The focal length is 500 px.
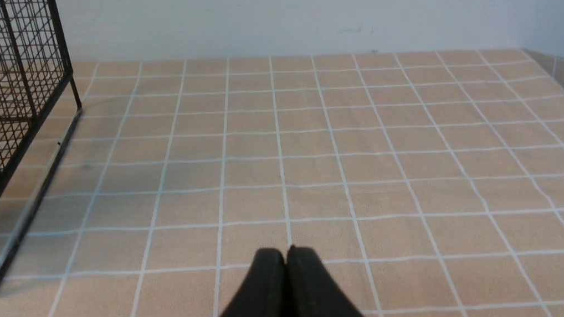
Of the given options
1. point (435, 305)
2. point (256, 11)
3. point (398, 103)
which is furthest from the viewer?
point (256, 11)

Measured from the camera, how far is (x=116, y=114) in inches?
19.36

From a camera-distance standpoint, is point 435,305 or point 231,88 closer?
point 435,305

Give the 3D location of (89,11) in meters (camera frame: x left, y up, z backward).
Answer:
(0.211, 0.161, -0.546)

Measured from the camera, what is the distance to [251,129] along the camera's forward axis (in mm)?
466

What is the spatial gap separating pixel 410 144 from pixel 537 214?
0.381 ft

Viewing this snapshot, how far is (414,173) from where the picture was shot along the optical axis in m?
0.408

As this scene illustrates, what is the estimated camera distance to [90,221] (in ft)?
1.202

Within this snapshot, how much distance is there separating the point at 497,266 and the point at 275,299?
28.0 centimetres

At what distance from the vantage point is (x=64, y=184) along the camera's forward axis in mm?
402

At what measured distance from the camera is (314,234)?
1.157 feet

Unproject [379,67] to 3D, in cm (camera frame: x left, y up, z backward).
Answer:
(-11.0, 10.3, -56.7)

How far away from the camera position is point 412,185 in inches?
15.60

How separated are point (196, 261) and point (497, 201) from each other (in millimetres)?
224

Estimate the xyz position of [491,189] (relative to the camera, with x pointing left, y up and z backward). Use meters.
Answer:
(-0.161, -0.024, -0.391)

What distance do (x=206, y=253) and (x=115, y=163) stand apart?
5.45 inches

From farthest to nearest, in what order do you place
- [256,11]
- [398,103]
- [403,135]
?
[256,11]
[398,103]
[403,135]

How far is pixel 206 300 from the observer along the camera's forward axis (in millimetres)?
308

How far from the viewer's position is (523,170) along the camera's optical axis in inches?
16.18

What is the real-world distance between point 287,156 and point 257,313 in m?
0.346

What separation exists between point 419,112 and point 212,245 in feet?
0.822

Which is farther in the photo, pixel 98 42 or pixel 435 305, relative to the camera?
pixel 98 42

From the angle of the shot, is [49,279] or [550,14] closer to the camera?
[49,279]
